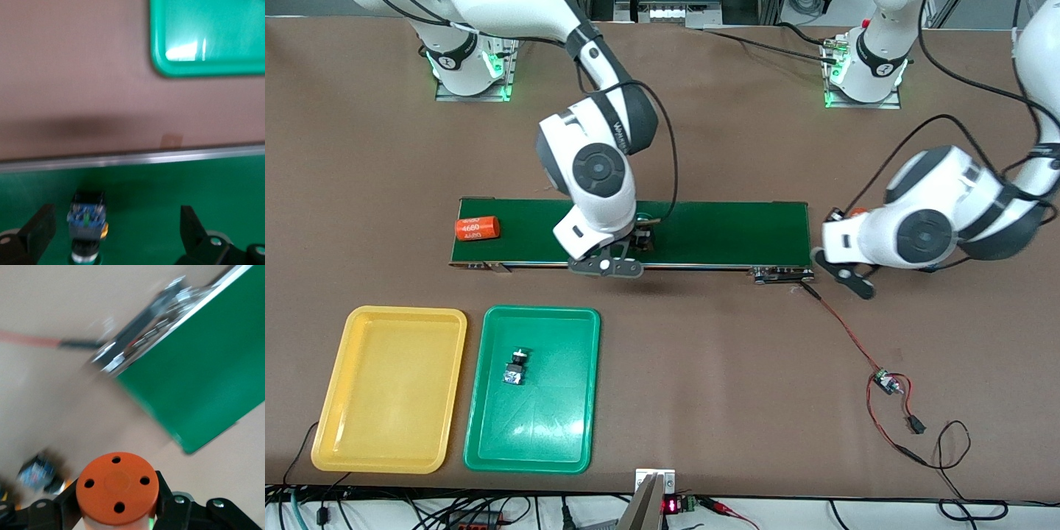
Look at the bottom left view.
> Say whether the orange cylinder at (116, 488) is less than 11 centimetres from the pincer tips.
Yes
